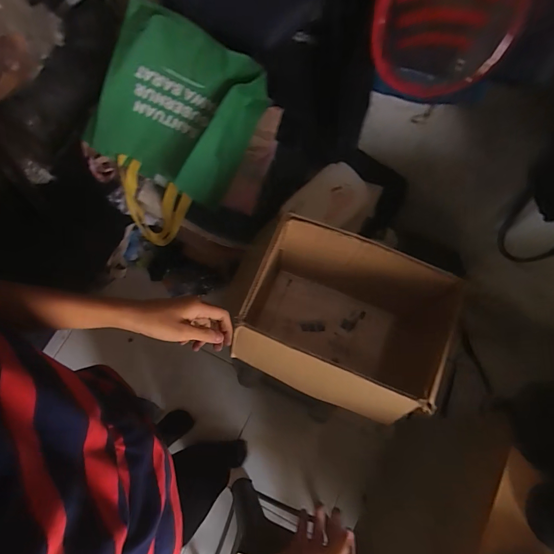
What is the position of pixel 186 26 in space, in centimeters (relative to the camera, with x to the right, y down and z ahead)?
(-21.0, -54.0, 84.4)

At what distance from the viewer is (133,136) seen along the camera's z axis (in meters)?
0.998

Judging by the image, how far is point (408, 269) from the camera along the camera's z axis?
79.1cm

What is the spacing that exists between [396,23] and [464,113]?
0.395 m

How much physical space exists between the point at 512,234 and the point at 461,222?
132 mm

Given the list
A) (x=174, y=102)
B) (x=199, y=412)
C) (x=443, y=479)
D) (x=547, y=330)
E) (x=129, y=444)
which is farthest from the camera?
(x=199, y=412)

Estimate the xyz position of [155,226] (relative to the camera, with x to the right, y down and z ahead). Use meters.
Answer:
(-0.408, -0.159, 1.163)

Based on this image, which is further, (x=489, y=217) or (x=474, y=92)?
(x=489, y=217)

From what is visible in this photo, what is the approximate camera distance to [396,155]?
113.9cm

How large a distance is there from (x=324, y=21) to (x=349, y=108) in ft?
0.697

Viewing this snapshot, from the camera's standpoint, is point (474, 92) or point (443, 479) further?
point (443, 479)

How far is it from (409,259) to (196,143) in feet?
1.982

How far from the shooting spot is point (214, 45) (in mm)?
865

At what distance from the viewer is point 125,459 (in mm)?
397

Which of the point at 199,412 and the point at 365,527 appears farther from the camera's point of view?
the point at 199,412

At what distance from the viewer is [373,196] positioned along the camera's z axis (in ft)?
3.687

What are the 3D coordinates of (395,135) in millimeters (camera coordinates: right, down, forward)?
(300, -367, 1085)

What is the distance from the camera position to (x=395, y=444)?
138.5cm

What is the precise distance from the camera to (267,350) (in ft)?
2.317

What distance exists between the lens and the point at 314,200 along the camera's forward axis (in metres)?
1.114

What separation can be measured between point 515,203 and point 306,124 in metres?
0.596

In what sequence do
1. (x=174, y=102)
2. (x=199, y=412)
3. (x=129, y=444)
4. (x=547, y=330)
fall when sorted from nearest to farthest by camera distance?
(x=129, y=444) < (x=174, y=102) < (x=547, y=330) < (x=199, y=412)

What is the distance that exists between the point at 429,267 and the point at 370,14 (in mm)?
495
